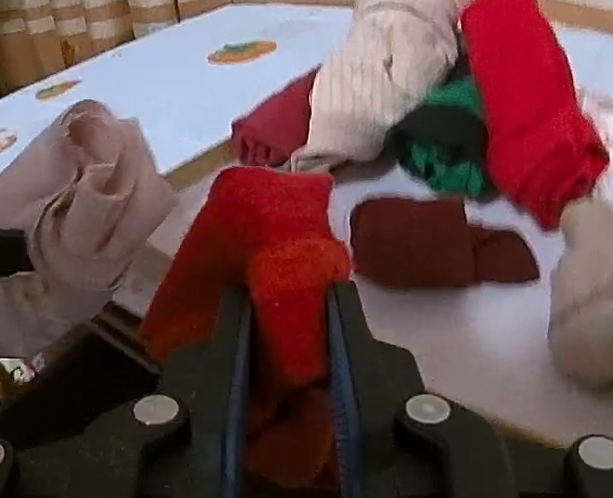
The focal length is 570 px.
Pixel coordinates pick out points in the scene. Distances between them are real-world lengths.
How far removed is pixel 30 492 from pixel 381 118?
29.6 centimetres

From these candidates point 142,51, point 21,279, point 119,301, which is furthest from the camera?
point 142,51

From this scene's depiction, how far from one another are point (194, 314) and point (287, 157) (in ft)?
0.791

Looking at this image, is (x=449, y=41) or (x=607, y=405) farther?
(x=449, y=41)

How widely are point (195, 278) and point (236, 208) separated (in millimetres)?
19

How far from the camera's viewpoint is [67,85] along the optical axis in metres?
0.615

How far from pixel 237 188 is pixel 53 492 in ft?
0.253

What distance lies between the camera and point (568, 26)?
58.9cm

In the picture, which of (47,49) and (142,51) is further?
(47,49)

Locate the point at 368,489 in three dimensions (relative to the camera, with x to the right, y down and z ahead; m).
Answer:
(0.009, 0.033, 0.073)

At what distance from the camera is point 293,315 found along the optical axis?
0.112 m

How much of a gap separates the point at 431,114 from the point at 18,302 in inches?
9.13

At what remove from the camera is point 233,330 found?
103 mm

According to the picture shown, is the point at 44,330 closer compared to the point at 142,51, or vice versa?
the point at 44,330

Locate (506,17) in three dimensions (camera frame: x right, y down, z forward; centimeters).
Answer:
(12.3, -13.5, 30.8)

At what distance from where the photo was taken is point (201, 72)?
0.589m

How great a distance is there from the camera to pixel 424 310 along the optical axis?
270 mm

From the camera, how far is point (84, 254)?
191 mm

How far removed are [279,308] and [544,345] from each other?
17.3cm

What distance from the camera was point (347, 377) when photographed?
9.5 cm

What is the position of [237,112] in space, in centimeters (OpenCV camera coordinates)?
(-6.1, -12.0, 49.2)

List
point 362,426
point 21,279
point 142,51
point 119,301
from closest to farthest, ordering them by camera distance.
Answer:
point 362,426
point 21,279
point 119,301
point 142,51

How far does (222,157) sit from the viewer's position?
1.246ft
